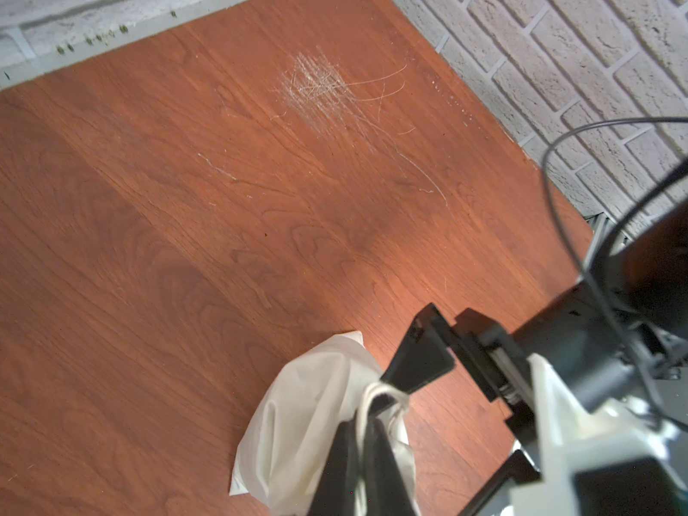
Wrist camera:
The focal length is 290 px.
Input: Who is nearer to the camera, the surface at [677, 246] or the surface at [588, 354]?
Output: surface at [677, 246]
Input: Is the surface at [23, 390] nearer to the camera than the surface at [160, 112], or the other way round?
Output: surface at [23, 390]
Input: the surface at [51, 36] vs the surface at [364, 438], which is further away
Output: surface at [51, 36]
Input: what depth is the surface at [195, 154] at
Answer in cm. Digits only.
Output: 36.8
